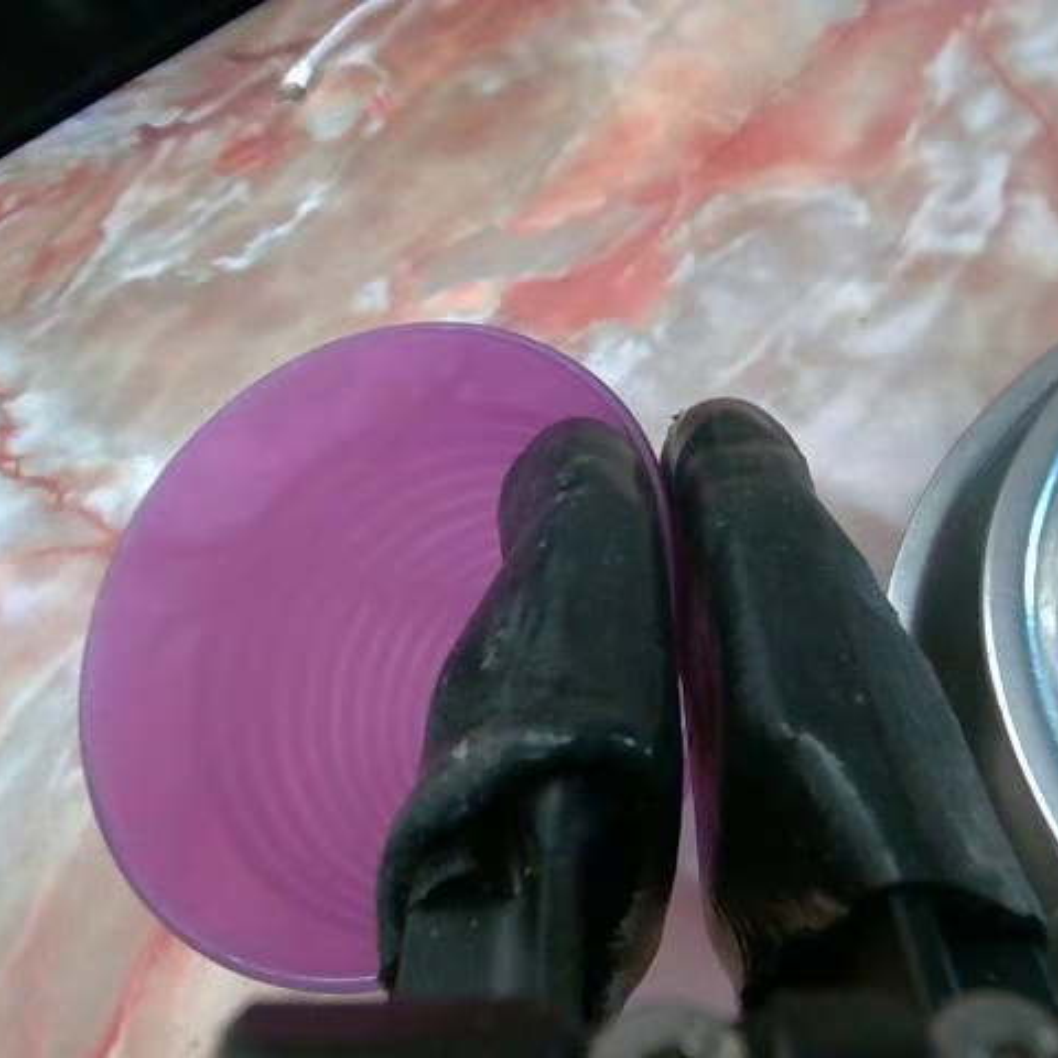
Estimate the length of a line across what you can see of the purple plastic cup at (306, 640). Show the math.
Actual size: about 8.8 cm
Edges: (169, 926), (458, 327)
Size in the image = sqrt((458 - 169)^2 + (926 - 327)^2) = 665 px
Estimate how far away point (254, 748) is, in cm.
12.5
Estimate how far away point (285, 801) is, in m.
0.123
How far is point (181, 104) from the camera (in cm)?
55.8
